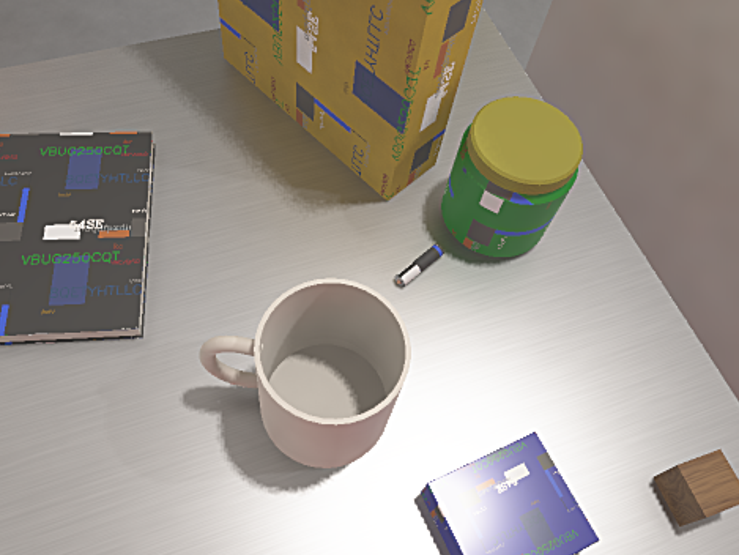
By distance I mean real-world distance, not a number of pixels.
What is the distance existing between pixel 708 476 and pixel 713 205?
30.3cm

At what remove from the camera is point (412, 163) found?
1.758 ft

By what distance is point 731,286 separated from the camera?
25.61 inches

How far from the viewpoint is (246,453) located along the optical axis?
447 millimetres

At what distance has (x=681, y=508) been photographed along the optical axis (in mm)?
446

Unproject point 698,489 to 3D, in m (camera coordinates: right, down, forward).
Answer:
(0.204, 0.131, 0.432)

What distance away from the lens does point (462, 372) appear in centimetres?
49.0

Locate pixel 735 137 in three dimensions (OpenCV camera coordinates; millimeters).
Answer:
(316, -121, 599)

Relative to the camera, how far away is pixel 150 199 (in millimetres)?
533

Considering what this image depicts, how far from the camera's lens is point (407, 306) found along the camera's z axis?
1.676 ft

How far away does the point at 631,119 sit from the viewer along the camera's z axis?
71.7 cm

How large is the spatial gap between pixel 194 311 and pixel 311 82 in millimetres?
198

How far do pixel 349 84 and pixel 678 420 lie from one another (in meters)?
0.334
